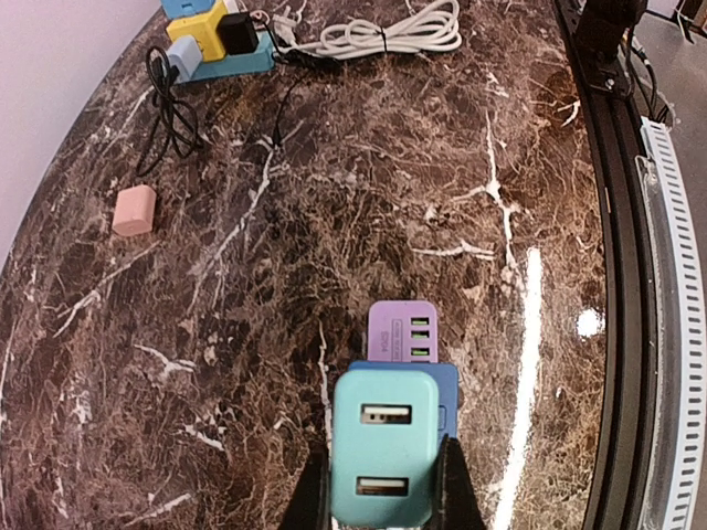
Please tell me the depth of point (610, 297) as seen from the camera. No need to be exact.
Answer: 0.28 meters or so.
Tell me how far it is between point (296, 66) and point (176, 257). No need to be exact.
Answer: I'd say 0.27 meters.
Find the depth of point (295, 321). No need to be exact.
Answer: Somewhere near 0.30 meters.
